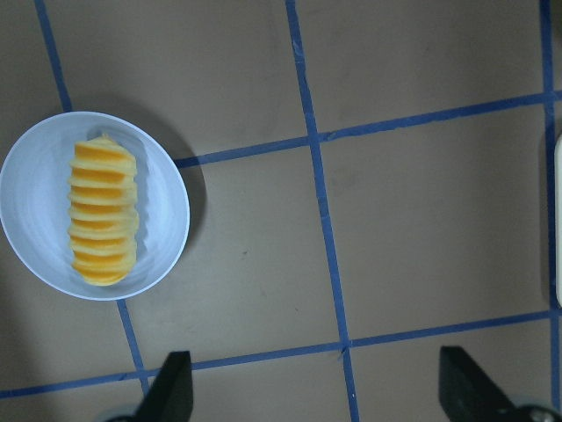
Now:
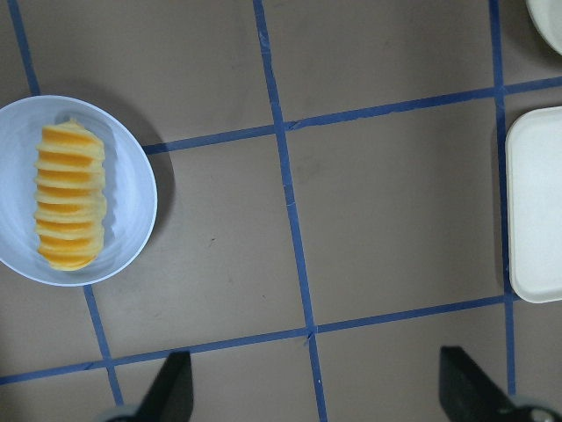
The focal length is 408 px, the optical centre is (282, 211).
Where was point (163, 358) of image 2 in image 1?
[196, 370]
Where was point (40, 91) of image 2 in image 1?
[72, 107]
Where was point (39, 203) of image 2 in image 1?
[73, 220]
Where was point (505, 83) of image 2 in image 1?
[555, 89]
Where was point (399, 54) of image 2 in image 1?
[441, 60]
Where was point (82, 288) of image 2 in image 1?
[115, 302]
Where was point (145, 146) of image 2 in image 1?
[176, 160]
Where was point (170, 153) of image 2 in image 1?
[202, 166]
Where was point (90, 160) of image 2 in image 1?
[122, 176]
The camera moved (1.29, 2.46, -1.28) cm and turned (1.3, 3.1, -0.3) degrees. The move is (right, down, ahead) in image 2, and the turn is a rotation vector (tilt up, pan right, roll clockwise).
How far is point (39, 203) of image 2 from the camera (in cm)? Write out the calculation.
Same point in image 1: (73, 220)
Lens distortion: small
Corrected for the turn = (73, 220) rotated by (-1.3, -3.1, 0.3) degrees = (44, 228)
Parallax in y = 228 - 203 = 25 px
Pixels from centre = 228 - 211 = 17 px
Depth = (focal length · move down - pixels from centre · move ahead) / parallax = (408 · 2.46 - 17 · (-1.28)) / 25 = (1003.68 - (-21.76)) / 25 = 1025.44 / 25 = 41.0 cm
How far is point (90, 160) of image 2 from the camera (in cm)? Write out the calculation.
Same point in image 1: (122, 176)
Lens distortion: small
Corrected for the turn = (122, 176) rotated by (-1.3, -3.1, 0.3) degrees = (96, 184)
Parallax in y = 184 - 160 = 24 px
Pixels from centre = 184 - 211 = -27 px
Depth = (focal length · move down - pixels from centre · move ahead) / parallax = (408 · 2.46 - (-27) · (-1.28)) / 24 = (1003.68 - 34.56) / 24 = 969.12 / 24 = 40.4 cm
